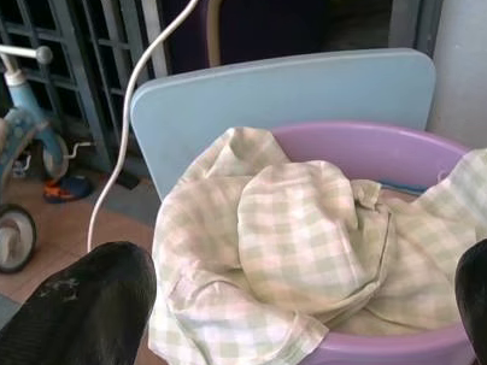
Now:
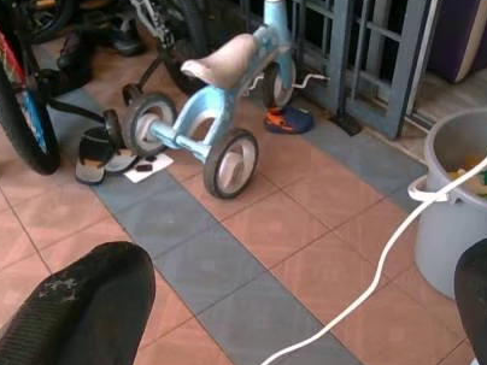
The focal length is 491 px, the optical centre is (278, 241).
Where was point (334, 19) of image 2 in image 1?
[80, 91]
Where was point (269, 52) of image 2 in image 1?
[26, 131]
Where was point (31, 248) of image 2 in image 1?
out of view
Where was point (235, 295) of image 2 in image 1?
hidden
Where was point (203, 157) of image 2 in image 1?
out of view
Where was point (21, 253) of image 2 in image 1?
out of view
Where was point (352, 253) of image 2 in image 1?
hidden
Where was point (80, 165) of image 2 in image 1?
out of view
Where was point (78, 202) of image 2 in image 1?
out of view
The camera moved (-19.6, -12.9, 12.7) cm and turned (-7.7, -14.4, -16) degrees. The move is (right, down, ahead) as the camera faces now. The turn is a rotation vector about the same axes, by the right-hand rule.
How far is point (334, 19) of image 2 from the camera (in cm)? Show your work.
Match in image 1: (80, 91)
Lens distortion: small
With the camera's turn undone = (80, 91) rotated by (7.7, 14.4, 16) degrees = (261, -6)
Shift in x = 261 - 334 = -73 px
Pixels from centre = 261 - 278 = -17 px
Depth = (focal length · move right - pixels from centre · move ahead) / shift = (491 · (-19.6) - (-17) · 12.7) / (-73) = (-9623.6 - (-215.9)) / (-73) = -9407.7 / (-73) = 128.9 cm
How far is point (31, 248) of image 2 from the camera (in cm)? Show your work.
Match in image 1: out of view, so can't triangulate
Estimated depth ≈ 110.8 cm
